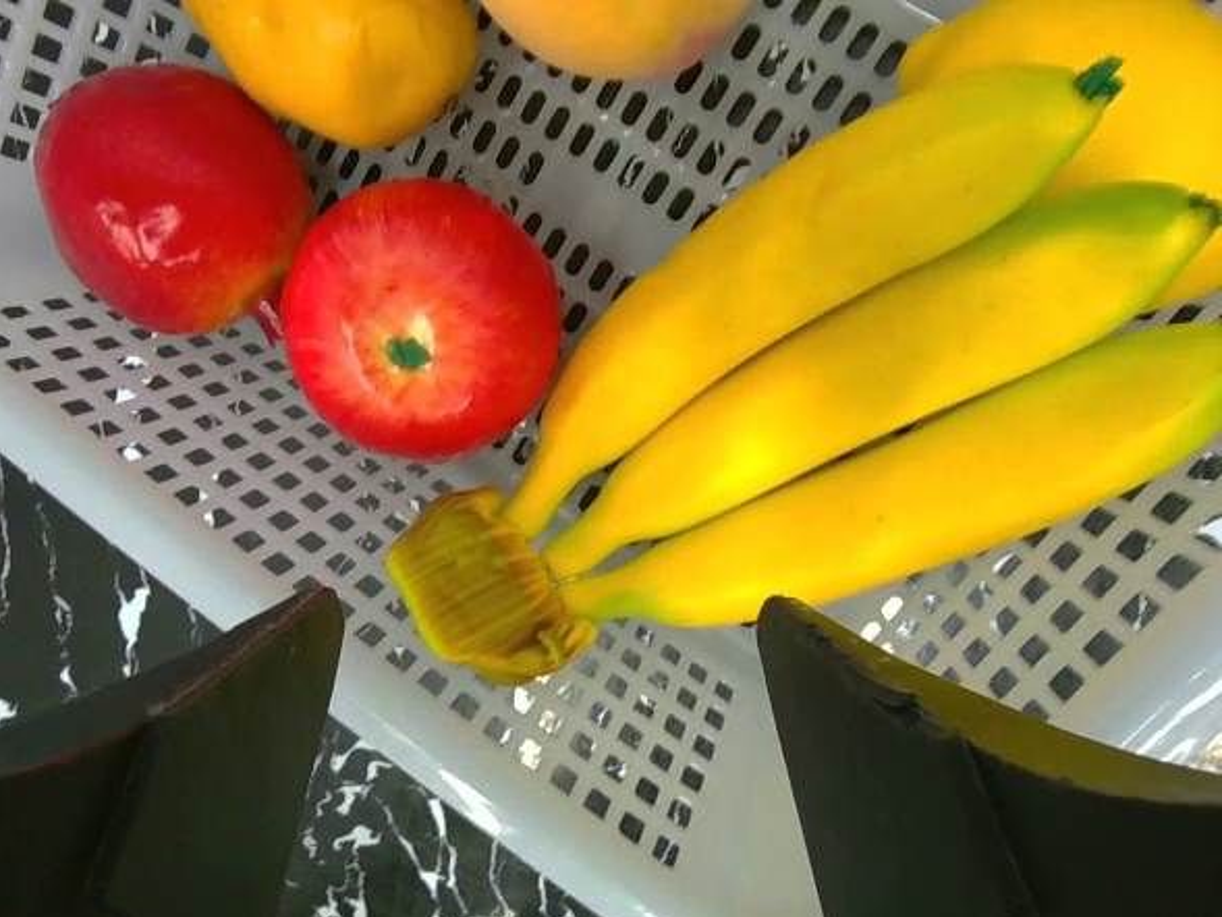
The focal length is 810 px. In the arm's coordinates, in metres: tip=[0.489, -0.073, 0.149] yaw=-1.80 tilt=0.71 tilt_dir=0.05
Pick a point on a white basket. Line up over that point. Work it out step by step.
White basket: pixel (629, 772)
Spot straight below the gripper: (619, 527)
Error right in the image ≈ 0.007 m
Error up in the image ≈ -0.064 m
Image right, in the arm's axes = (cos(yaw), sin(yaw)) = (cos(-1.80), sin(-1.80)) = (-0.227, -0.974)
Image up, in the arm's axes = (-sin(yaw), cos(yaw)) = (0.974, -0.227)
Move = error right · image right + error up · image up = 0.007 · (-0.227, -0.974) + (-0.064) · (0.974, -0.227) = (-0.064, 0.008) m
Goal = tip + move = (0.489, -0.073) + (-0.064, 0.008) = (0.425, -0.065) m
Distance to move = √((-0.064)² + 0.008²) = 0.064 m
Lined up before the move (within 0.02 m)? 0.064 ≥ 0.02, so no
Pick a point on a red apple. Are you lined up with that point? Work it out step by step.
Red apple: pixel (422, 301)
Spot straight below the gripper: (619, 527)
Error right in the image ≈ -0.050 m
Error up in the image ≈ 0.059 m
Image right, in the arm's axes = (cos(yaw), sin(yaw)) = (cos(-1.80), sin(-1.80)) = (-0.227, -0.974)
Image up, in the arm's axes = (-sin(yaw), cos(yaw)) = (0.974, -0.227)
Move = error right · image right + error up · image up = -0.050 · (-0.227, -0.974) + 0.059 · (0.974, -0.227) = (0.069, 0.035) m
Goal = tip + move = (0.489, -0.073) + (0.069, 0.035) = (0.558, -0.038) m
Distance to move = √(0.069² + 0.035²) = 0.077 m
Lined up (within 0.02 m)? 0.077 ≥ 0.02, so no
